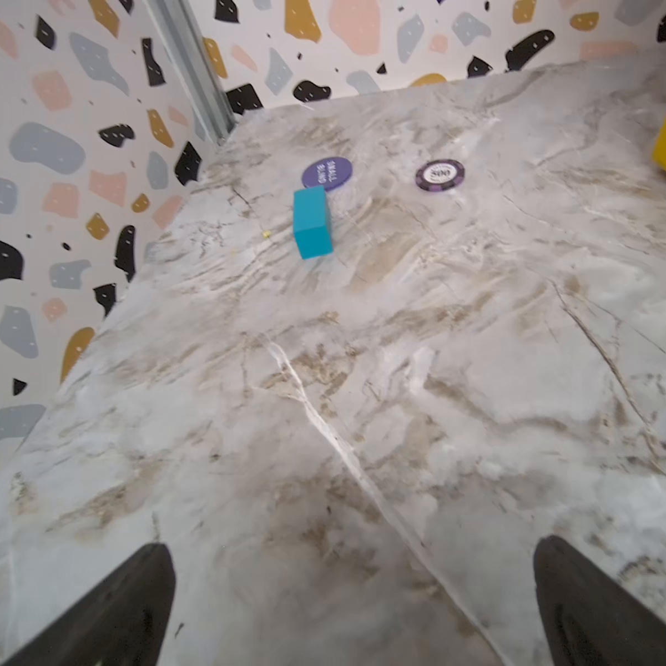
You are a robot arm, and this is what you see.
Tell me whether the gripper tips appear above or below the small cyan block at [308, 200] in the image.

below

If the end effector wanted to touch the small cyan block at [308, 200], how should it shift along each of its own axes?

left: 3.4 cm, up: 5.2 cm and forward: 24.3 cm

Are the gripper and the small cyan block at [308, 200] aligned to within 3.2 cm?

no

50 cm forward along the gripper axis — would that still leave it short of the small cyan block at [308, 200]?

no

